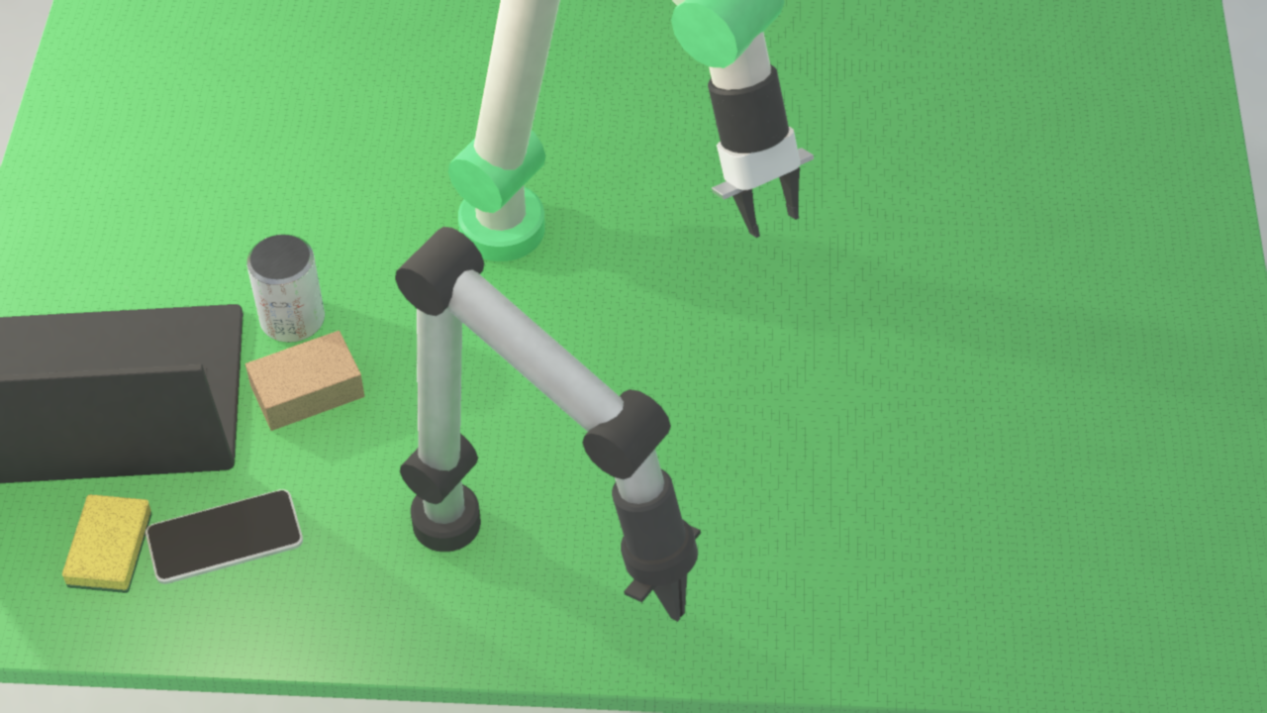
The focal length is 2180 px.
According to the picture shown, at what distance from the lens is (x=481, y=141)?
95.21 inches

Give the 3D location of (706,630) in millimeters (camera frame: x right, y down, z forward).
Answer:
(75, 281, 2237)

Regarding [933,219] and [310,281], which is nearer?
[310,281]

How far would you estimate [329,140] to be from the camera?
2.67 metres

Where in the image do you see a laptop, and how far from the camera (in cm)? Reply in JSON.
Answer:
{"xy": [119, 402], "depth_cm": 222.2}

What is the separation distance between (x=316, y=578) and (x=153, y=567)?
6.72 inches

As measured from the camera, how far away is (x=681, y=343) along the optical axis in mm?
2469

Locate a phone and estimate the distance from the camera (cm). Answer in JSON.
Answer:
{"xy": [224, 536], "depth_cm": 230.1}

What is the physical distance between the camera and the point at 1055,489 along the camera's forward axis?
7.683ft

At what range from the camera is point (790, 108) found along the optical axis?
2.70 m

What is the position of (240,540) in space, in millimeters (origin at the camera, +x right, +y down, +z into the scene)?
(-416, 194, 2298)

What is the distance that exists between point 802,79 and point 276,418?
0.81m

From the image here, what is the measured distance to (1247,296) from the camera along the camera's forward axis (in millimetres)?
2506

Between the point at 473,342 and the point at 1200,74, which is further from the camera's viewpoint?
the point at 1200,74

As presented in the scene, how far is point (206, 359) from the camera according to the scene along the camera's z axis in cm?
244.3

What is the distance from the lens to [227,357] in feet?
8.02

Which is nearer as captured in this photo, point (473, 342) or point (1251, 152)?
point (473, 342)

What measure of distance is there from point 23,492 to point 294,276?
37.2 cm

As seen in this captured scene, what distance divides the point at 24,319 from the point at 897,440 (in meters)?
1.00
